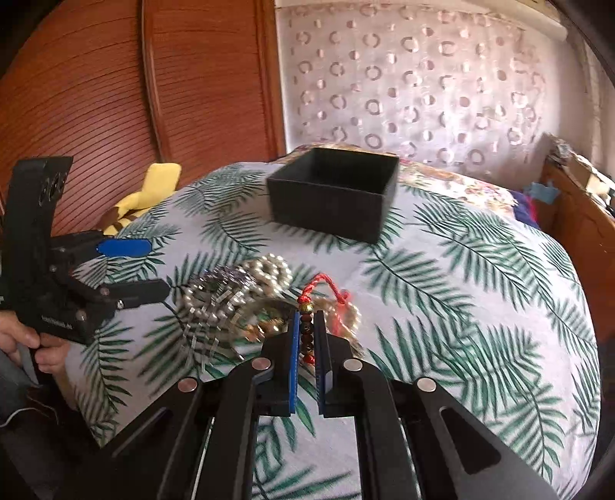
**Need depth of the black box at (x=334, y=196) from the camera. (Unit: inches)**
~8.6 in.

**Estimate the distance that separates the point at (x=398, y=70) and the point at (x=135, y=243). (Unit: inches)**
~82.9 in.

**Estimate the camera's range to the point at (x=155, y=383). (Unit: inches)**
~5.2 in.

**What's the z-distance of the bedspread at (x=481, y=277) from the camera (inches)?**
~7.4 in.

